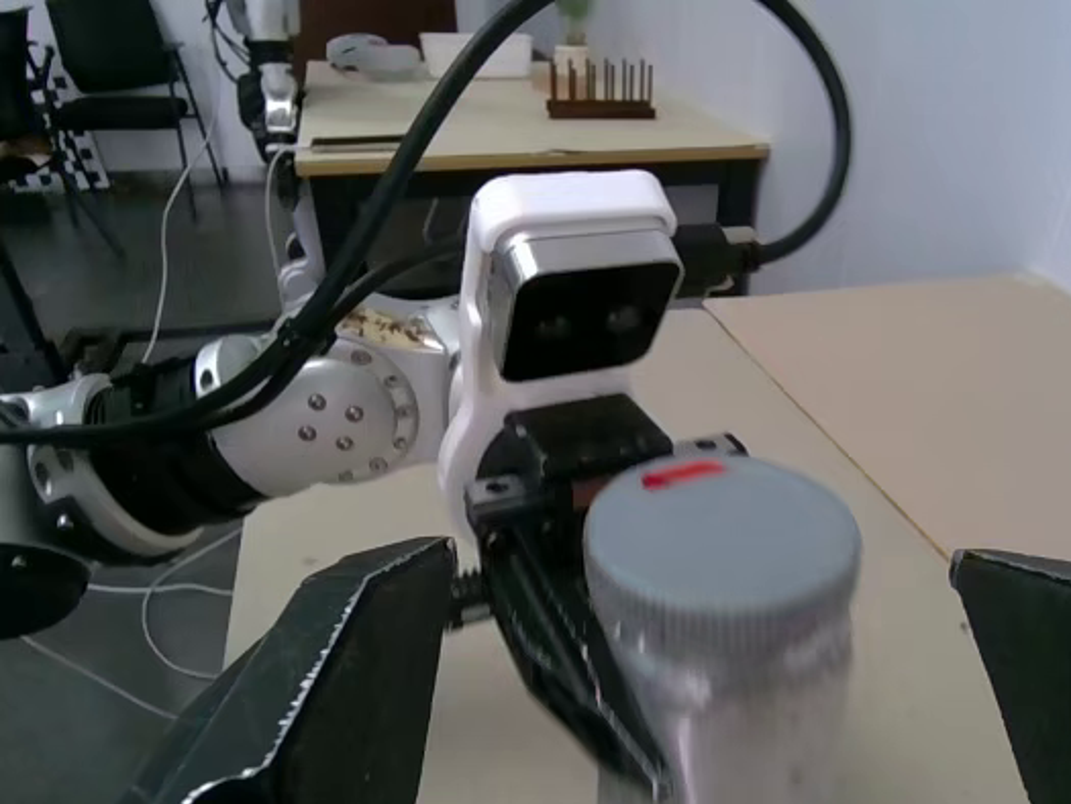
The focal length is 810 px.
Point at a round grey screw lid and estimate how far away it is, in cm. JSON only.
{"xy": [715, 551], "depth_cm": 12.7}
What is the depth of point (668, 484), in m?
0.145
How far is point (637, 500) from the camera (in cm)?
14.1
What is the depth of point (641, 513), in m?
0.137
